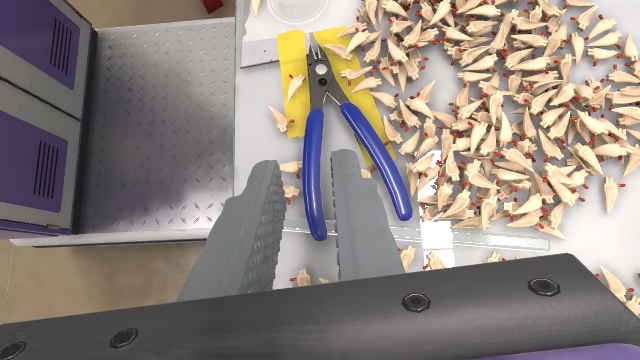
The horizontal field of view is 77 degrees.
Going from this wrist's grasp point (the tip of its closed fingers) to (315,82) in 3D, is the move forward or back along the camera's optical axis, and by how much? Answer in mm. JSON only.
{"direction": "forward", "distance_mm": 80}

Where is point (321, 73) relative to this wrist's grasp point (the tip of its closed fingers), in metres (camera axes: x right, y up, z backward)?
(0.006, 0.070, -0.081)

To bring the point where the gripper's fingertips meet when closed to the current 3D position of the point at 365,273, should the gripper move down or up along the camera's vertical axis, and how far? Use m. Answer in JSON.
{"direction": "down", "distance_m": 0.022}

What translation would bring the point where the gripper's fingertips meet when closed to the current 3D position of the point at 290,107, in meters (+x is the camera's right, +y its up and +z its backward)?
(-0.014, 0.048, -0.086)

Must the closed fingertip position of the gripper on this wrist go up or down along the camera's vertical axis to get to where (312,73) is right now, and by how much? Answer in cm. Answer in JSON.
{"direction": "up", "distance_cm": 7.0}

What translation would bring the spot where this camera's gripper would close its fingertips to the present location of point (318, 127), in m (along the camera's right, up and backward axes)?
(0.004, 0.033, -0.070)

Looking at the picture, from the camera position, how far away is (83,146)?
35.09 inches

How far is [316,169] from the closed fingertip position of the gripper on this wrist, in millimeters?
63

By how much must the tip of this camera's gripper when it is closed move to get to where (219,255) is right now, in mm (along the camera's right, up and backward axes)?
(-22, -21, 75)

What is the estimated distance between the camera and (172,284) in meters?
1.01

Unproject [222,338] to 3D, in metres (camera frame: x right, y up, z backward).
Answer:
(-0.016, -0.026, -0.066)

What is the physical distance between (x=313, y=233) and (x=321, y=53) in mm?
122

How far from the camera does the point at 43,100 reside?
77.6cm

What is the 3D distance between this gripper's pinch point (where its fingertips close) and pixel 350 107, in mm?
91

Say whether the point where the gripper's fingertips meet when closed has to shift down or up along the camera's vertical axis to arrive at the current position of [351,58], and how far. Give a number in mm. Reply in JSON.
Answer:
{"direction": "up", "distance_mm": 82}

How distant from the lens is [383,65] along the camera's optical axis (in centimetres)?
26.9

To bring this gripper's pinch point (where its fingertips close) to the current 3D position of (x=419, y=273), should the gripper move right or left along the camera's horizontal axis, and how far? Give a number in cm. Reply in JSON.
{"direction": "right", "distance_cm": 2.4}

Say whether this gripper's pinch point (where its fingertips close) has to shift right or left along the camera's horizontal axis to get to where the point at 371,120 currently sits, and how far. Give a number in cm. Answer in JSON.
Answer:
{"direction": "right", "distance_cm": 3.9}
